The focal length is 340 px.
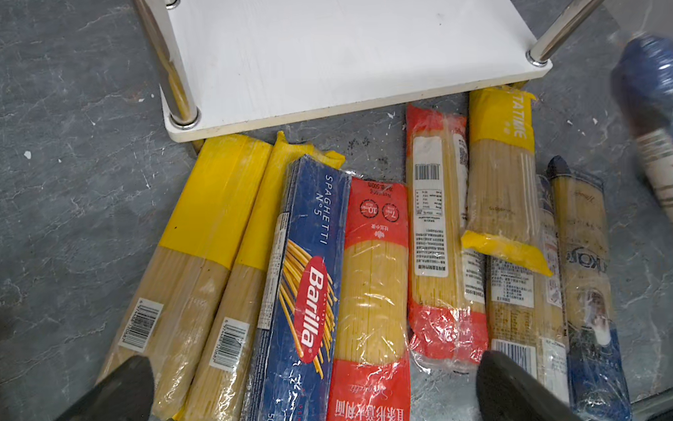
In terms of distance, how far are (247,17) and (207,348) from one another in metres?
0.35

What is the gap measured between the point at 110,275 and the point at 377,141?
33.7 cm

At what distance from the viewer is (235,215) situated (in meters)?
0.34

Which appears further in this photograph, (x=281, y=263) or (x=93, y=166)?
(x=93, y=166)

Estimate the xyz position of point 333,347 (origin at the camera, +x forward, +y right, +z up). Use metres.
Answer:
(0.314, -0.004, -0.116)

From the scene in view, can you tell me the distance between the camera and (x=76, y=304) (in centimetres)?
31.0

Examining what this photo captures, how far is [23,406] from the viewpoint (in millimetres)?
278

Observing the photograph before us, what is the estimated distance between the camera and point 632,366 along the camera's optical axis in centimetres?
40.7

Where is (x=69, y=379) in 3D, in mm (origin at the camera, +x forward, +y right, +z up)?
(291, -237, -139)

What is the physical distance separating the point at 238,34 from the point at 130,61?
0.518 feet

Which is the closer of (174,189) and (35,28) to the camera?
(174,189)

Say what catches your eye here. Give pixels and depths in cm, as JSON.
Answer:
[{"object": "Barilla box", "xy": [300, 298], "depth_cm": 29.4}, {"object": "red-ended packet", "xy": [373, 318], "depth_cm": 33.1}]

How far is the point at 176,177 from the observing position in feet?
1.22

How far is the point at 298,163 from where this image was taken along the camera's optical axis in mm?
336

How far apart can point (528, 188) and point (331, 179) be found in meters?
0.23

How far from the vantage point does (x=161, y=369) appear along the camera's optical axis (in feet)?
0.91

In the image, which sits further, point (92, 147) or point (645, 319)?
point (645, 319)

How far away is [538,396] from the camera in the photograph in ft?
0.26
